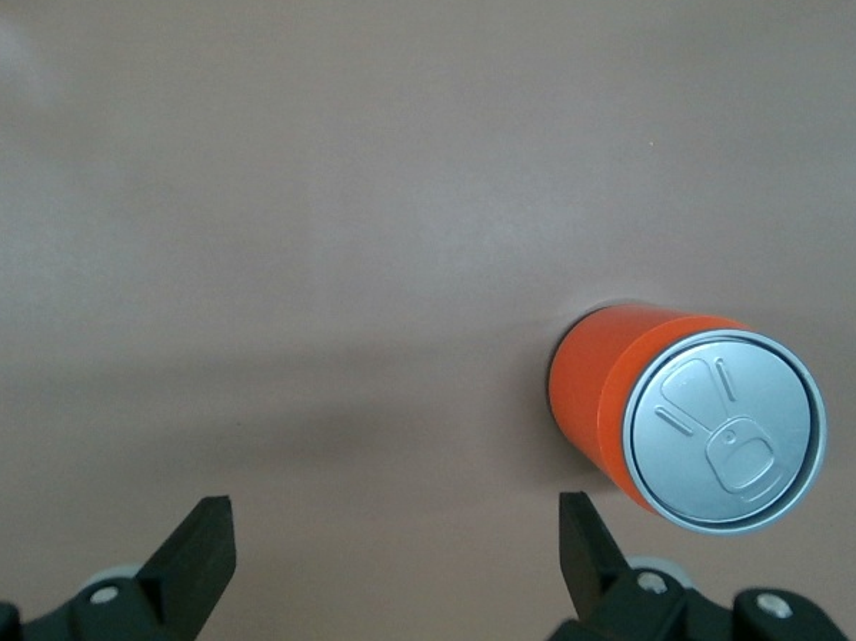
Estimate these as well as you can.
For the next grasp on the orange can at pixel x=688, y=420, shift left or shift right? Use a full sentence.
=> Horizontally, the orange can at pixel x=688, y=420 is offset from the gripper to the right.
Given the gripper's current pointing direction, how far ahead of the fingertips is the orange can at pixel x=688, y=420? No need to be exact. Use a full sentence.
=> The forward offset of the orange can at pixel x=688, y=420 from the gripper's fingertips along the approach axis is 26cm.
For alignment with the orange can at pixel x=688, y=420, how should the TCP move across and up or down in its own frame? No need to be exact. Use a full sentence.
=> The alignment correction needed for the orange can at pixel x=688, y=420 in the gripper's own frame is 21cm to the right and 6cm down.
